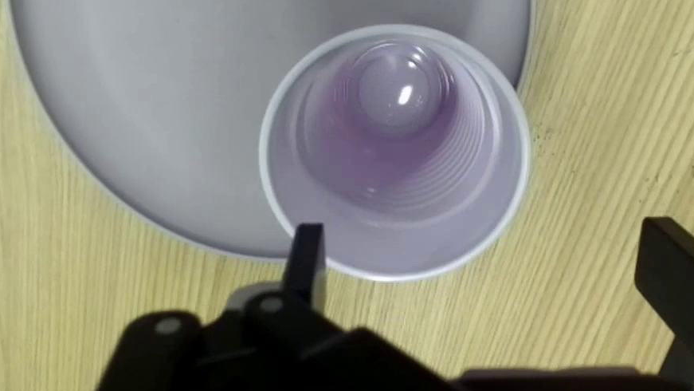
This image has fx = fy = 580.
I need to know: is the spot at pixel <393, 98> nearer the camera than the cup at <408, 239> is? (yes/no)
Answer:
no
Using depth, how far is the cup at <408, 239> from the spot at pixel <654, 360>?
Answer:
21.7 centimeters
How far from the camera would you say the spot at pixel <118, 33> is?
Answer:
31.5 centimeters
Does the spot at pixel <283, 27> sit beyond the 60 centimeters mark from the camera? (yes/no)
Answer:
no
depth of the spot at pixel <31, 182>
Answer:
35.6 centimeters
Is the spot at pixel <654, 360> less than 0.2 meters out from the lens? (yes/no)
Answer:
no
